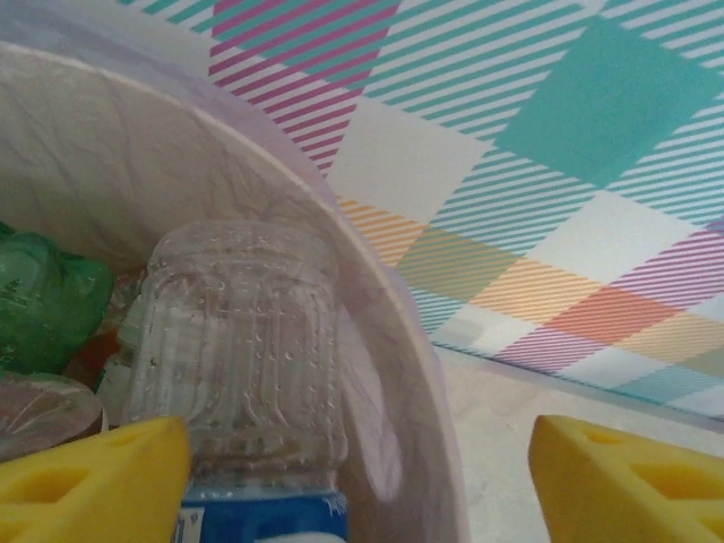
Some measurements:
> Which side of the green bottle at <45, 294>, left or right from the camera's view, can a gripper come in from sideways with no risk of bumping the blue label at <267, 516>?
Left
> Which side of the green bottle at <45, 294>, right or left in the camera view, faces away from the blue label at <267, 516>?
Left
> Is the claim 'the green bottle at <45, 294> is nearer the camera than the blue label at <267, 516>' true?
No
